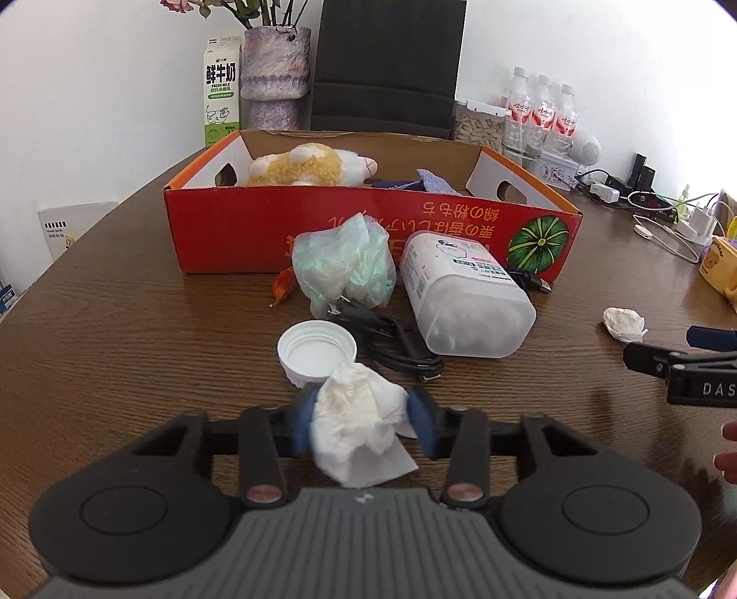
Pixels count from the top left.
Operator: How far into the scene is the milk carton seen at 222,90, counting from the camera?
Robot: 20.4in
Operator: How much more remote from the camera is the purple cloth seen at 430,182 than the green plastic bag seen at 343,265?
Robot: 5.4in
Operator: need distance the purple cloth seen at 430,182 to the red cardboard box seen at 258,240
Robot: 7.2in
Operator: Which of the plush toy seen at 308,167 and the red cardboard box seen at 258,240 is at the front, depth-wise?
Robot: the red cardboard box
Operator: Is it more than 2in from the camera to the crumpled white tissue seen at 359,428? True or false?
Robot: true
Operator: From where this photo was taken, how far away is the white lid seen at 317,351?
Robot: 6.9in
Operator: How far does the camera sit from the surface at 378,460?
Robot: 5.0in
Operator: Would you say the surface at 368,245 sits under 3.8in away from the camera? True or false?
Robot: false
